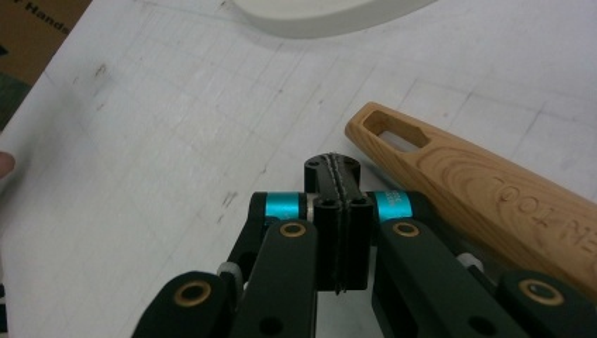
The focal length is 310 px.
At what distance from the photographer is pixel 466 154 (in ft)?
0.270

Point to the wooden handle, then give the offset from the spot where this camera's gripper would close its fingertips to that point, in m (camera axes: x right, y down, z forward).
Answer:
(478, 183), offset (0.037, -0.003, -0.035)

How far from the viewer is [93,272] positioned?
170mm

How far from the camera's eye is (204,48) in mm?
197

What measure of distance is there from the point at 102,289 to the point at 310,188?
0.451ft

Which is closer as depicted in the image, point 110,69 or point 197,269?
point 197,269

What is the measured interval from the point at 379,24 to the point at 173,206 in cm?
12.8

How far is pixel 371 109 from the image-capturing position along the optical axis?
0.108 m

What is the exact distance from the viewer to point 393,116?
10.2cm

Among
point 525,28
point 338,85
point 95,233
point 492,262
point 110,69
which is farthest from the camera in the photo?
point 110,69

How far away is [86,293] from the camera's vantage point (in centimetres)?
16.6

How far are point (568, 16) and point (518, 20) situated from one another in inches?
0.47

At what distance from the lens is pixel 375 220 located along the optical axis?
7.5 cm

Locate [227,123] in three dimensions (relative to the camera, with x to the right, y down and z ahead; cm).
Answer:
(-3.6, -2.3, 15.6)

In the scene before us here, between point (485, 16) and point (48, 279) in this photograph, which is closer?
point (485, 16)

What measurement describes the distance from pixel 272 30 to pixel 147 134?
10.3 centimetres

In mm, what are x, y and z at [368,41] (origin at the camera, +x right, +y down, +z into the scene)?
(29, -53, 128)

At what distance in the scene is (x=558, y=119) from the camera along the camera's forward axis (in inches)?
3.27
